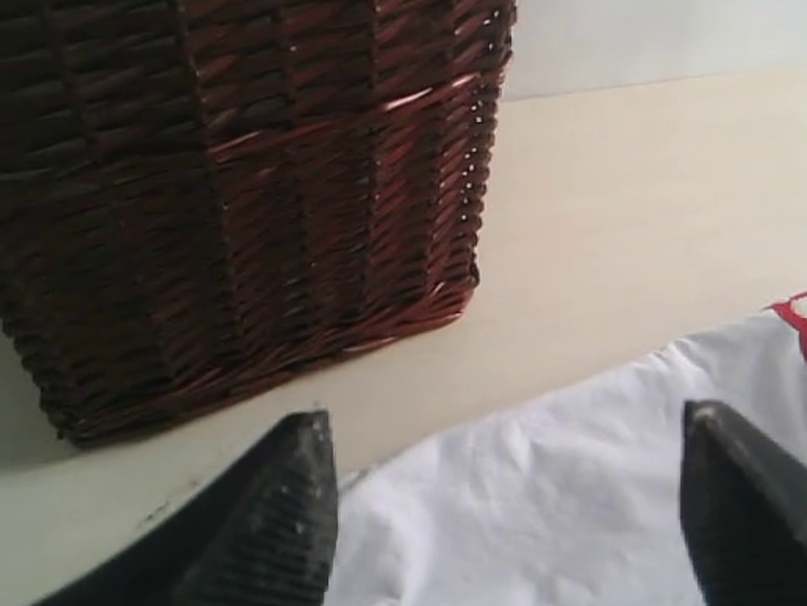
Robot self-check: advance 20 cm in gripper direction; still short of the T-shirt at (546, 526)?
Yes

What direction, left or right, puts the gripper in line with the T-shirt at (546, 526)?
Right

